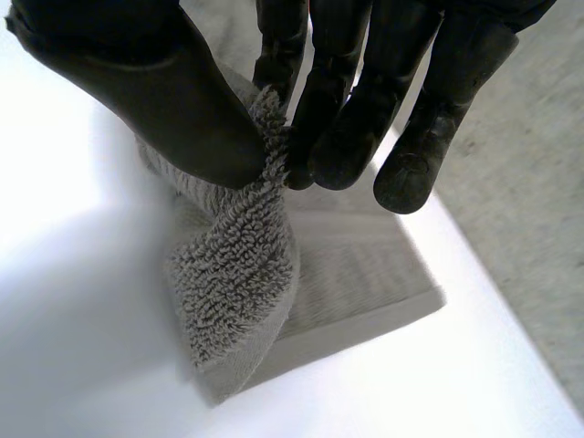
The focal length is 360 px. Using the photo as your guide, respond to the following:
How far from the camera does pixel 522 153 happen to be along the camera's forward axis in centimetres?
46.1

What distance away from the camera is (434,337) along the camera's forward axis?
336mm

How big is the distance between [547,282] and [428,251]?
186 mm

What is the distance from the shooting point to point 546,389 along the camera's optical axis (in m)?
0.442

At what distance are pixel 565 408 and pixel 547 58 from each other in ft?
1.426

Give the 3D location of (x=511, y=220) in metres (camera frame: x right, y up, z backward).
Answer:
(0.301, -0.006, -0.483)

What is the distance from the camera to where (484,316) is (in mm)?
434

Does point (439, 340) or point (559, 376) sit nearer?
point (439, 340)

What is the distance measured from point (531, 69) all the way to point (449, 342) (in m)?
0.350

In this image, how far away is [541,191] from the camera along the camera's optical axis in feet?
1.496

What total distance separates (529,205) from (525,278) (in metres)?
0.100

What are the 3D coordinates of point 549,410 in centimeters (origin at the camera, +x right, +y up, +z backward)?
(30.4, -22.6, -41.5)

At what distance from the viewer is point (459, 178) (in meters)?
0.514

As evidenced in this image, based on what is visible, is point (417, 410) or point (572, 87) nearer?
point (417, 410)

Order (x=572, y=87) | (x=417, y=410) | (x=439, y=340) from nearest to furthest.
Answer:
(x=417, y=410), (x=439, y=340), (x=572, y=87)

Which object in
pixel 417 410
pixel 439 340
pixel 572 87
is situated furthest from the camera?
pixel 572 87

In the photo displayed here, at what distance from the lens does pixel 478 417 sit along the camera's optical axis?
0.310 m

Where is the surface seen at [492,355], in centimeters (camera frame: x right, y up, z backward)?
(22.4, -15.4, -39.2)

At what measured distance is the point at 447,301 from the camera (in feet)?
1.277

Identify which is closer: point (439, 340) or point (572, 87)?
point (439, 340)

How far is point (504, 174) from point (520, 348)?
226mm

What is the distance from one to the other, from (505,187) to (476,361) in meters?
0.243

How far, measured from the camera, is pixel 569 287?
45.4cm
